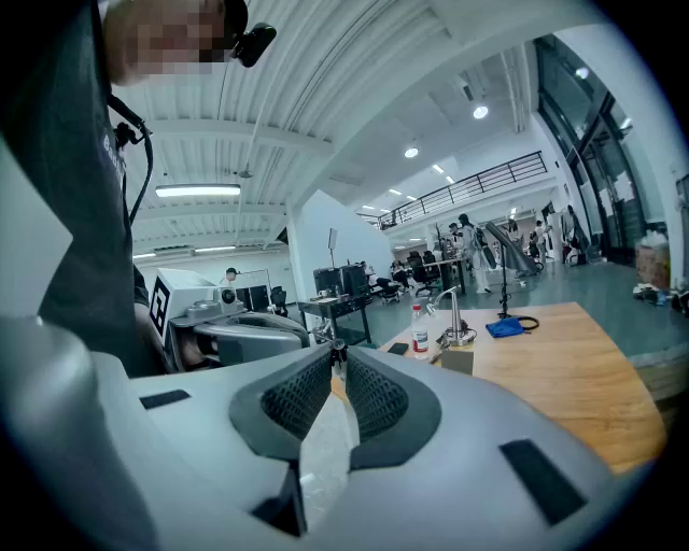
In this photo, of the point at (x=219, y=150) and the point at (x=394, y=323), the more distant one is the point at (x=394, y=323).
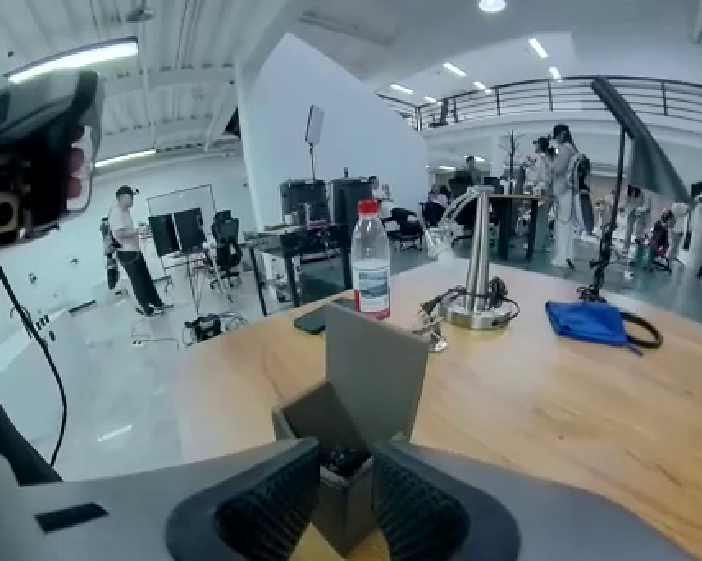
In this photo, of the point at (x=548, y=438) and the point at (x=235, y=258), the more distant one is the point at (x=235, y=258).
